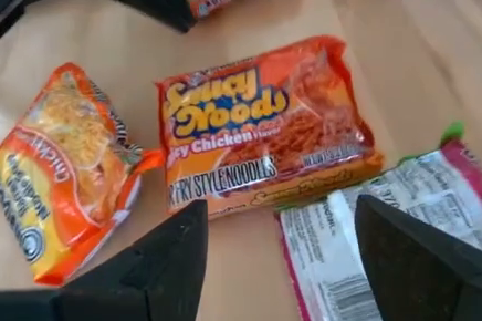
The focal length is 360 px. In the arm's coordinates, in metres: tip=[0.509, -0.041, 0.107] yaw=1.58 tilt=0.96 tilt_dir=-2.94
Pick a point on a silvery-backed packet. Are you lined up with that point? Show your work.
Silvery-backed packet: at (324, 259)
Spot straight below the gripper: (307, 283)
Offset right in the image: about 0.010 m
Offset up in the image: about 0.010 m
Image right, in the arm's axes = (cos(yaw), sin(yaw)) = (cos(1.58), sin(1.58)) = (-0.009, 1.000)
Image up, in the arm's axes = (-sin(yaw), cos(yaw)) = (-1.000, -0.009)
Move = offset right * image right + offset up * image up = 0.010 * (-0.009, 1.000) + 0.010 * (-1.000, -0.009) = (-0.010, 0.010) m
Goal = tip + move = (0.509, -0.041) + (-0.010, 0.010) = (0.499, -0.031) m
Distance to move = sqrt((-0.010)^2 + 0.010^2) = 0.014 m
Lined up (within 0.02 m)? 0.014 < 0.02, so yes
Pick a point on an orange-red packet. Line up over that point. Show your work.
Orange-red packet: at (265, 121)
Spot straight below the gripper: (307, 283)
Offset right in the image: about -0.014 m
Offset up in the image: about 0.094 m
Image right, in the arm's axes = (cos(yaw), sin(yaw)) = (cos(1.58), sin(1.58)) = (-0.009, 1.000)
Image up, in the arm's axes = (-sin(yaw), cos(yaw)) = (-1.000, -0.009)
Move = offset right * image right + offset up * image up = -0.014 * (-0.009, 1.000) + 0.094 * (-1.000, -0.009) = (-0.094, -0.015) m
Goal = tip + move = (0.509, -0.041) + (-0.094, -0.015) = (0.415, -0.056) m
Distance to move = sqrt((-0.094)^2 + (-0.015)^2) = 0.095 m
Lined up to begin with (within 0.02 m)? 0.095 >= 0.02, so no
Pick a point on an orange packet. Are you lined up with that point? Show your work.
Orange packet: at (65, 182)
Spot straight below the gripper: (307, 283)
Offset right in the image: about -0.149 m
Offset up in the image: about 0.071 m
Image right, in the arm's axes = (cos(yaw), sin(yaw)) = (cos(1.58), sin(1.58)) = (-0.009, 1.000)
Image up, in the arm's axes = (-sin(yaw), cos(yaw)) = (-1.000, -0.009)
Move = offset right * image right + offset up * image up = -0.149 * (-0.009, 1.000) + 0.071 * (-1.000, -0.009) = (-0.070, -0.150) m
Goal = tip + move = (0.509, -0.041) + (-0.070, -0.150) = (0.439, -0.191) m
Distance to move = sqrt((-0.070)^2 + (-0.150)^2) = 0.166 m
Lined up (within 0.02 m)? 0.166 >= 0.02, so no
